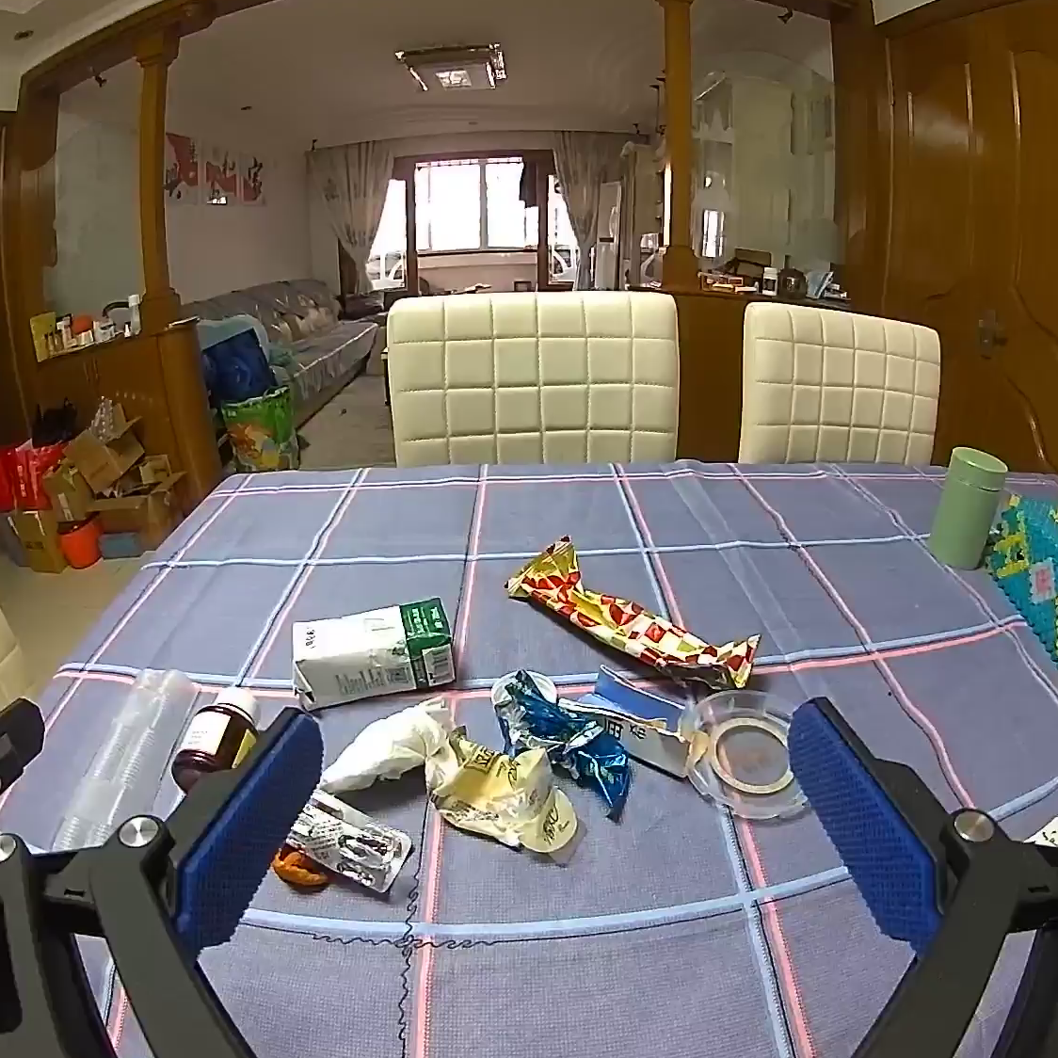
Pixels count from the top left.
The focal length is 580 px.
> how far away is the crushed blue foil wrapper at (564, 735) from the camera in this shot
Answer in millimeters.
I'd say 308 millimeters.
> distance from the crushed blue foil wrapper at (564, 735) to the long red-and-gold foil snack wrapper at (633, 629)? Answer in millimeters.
The distance is about 120 millimeters.
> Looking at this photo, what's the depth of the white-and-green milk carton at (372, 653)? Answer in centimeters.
33.9 centimeters.
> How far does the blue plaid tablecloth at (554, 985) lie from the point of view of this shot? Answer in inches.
About 7.7 inches from the camera.
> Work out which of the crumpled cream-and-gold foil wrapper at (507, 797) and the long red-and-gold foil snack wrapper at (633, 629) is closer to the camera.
It looks like the crumpled cream-and-gold foil wrapper is nearer.
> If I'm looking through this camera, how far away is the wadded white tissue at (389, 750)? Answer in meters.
Its depth is about 0.281 meters.
